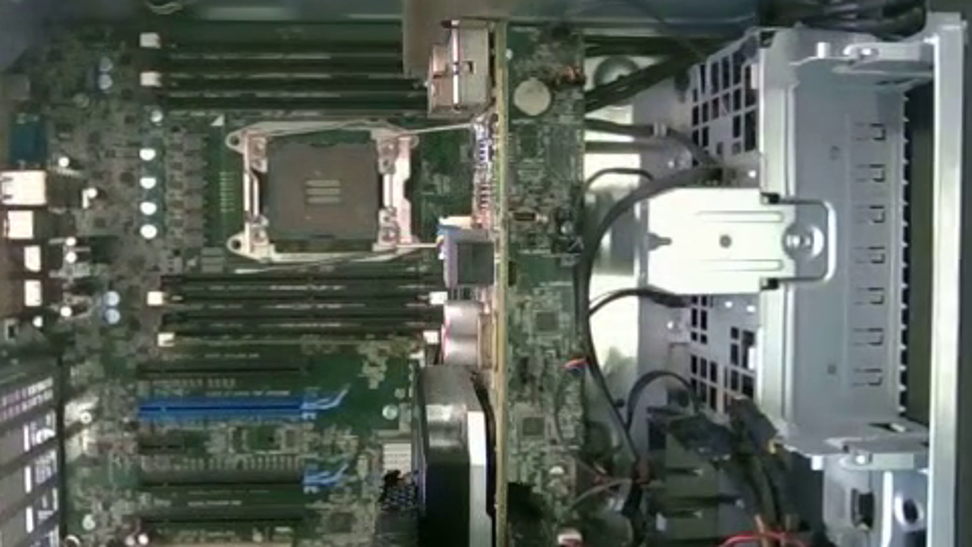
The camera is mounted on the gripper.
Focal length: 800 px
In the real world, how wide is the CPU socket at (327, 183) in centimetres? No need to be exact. 9 cm
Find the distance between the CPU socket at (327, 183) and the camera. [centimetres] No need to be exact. 43 cm
